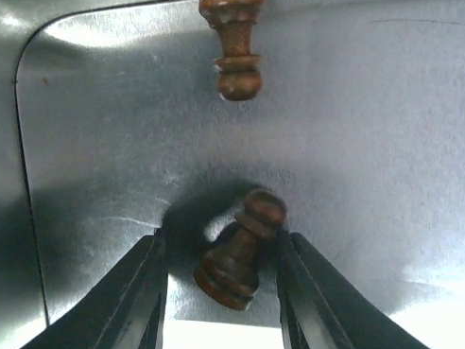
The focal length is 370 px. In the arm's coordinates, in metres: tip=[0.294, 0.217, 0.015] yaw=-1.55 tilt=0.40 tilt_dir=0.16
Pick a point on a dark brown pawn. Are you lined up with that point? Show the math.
Dark brown pawn: at (226, 274)
Going straight down, the gripper lands at: (221, 253)
Gap right in the image ≈ 0.001 m
Gap up in the image ≈ -0.003 m
Image right, in the arm's axes = (cos(yaw), sin(yaw)) = (cos(-1.55), sin(-1.55)) = (0.021, -1.000)
Image up, in the arm's axes = (-sin(yaw), cos(yaw)) = (1.000, 0.021)
Move = gap right × image right + gap up × image up = 0.001 × (0.021, -1.000) + (-0.003) × (1.000, 0.021) = (-0.003, -0.001) m
Target = tip + move = (0.294, 0.217) + (-0.003, -0.001) = (0.291, 0.216) m
Length of the move = √((-0.003)² + (-0.001)²) = 0.003 m
Lined up (within 0.02 m)? 0.003 < 0.02, so yes
